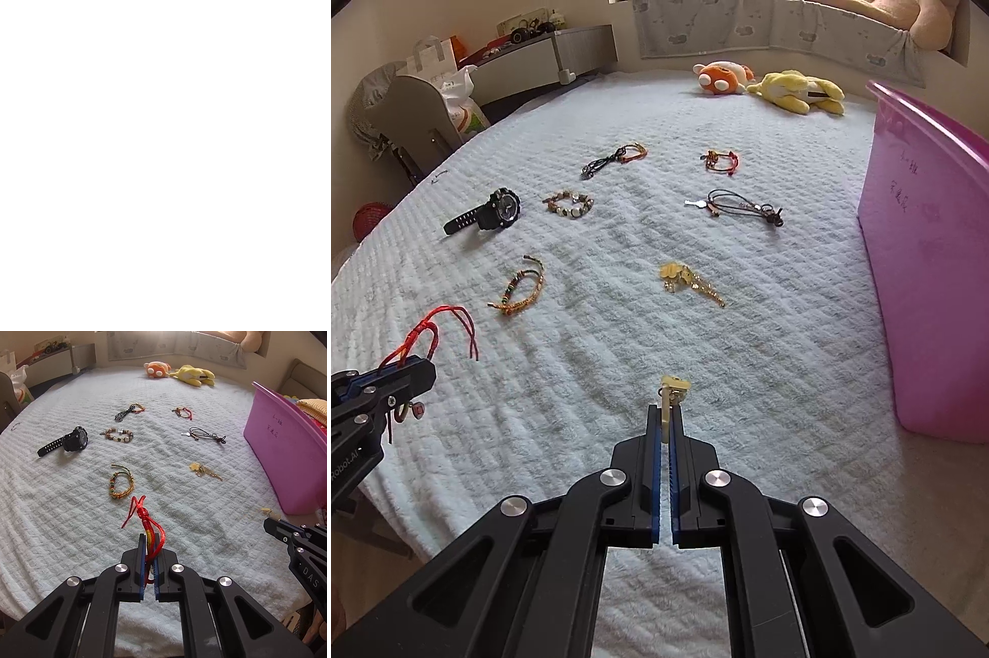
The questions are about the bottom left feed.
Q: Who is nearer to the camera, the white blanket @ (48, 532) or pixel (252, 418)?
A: white blanket @ (48, 532)
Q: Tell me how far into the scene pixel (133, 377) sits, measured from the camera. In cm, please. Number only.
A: 67.4
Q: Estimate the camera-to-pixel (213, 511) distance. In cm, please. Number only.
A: 25.2
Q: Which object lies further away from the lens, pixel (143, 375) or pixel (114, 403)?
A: pixel (143, 375)
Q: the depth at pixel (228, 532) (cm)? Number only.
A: 23.4
